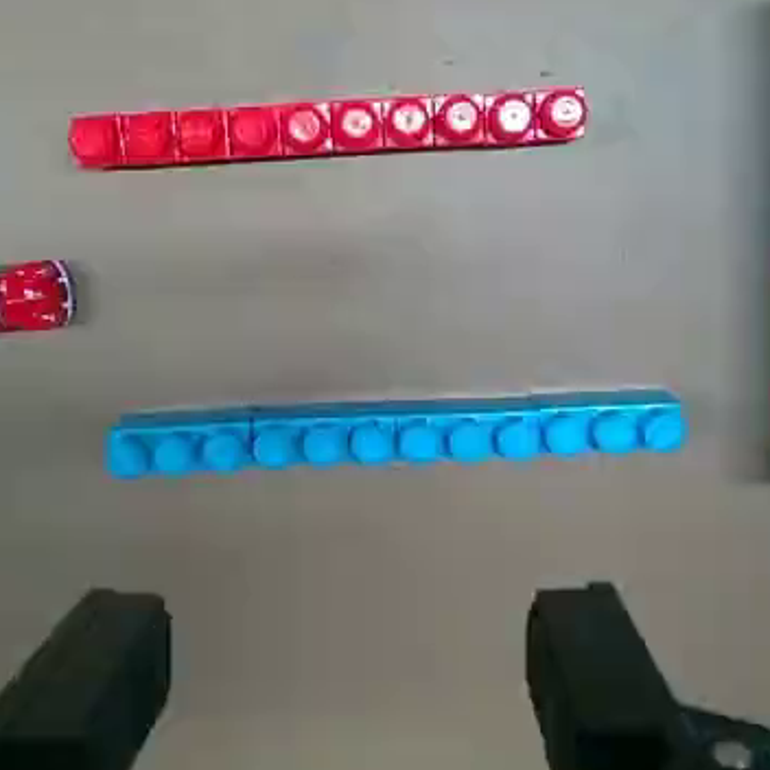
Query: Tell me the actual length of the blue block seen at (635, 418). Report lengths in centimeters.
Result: 37.1 centimeters
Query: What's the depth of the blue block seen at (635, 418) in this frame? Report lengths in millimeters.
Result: 556 millimeters
